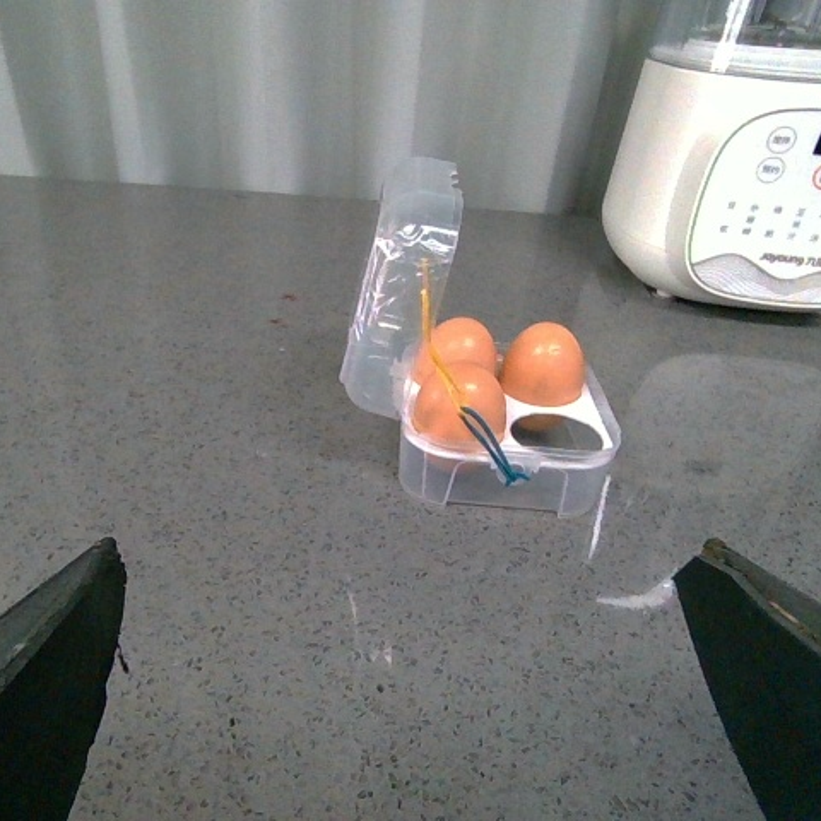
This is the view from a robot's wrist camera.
Along the gripper's pointing direction, would the smooth orange-brown egg located at (544, 360) lie beyond a 100 mm advance?
yes
Identify whether the smooth orange-brown egg located at (544, 360) is left or right of the gripper in the image.
right
